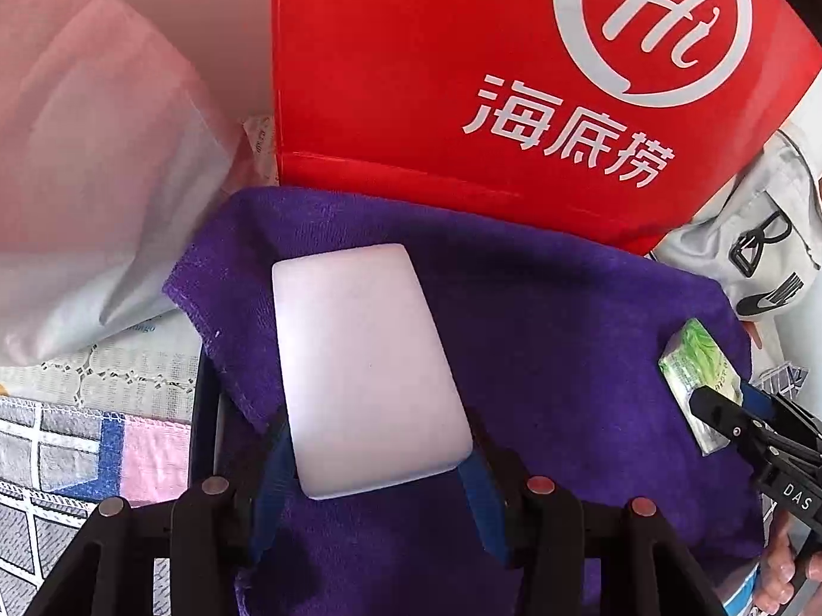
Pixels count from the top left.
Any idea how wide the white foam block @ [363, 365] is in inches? ~1.9 inches
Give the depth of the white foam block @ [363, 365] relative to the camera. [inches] ~4.2 inches
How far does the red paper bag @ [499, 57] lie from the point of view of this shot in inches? ~3.3 inches
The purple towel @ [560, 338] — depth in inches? ~6.8 inches
